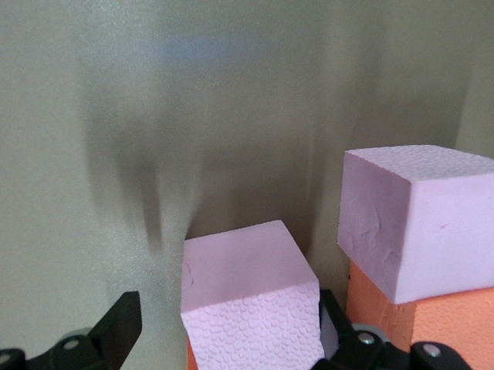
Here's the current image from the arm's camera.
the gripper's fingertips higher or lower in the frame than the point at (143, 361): higher
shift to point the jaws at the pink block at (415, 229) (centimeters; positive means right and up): (8.4, 4.4)
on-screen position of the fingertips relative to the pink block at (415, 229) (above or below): below
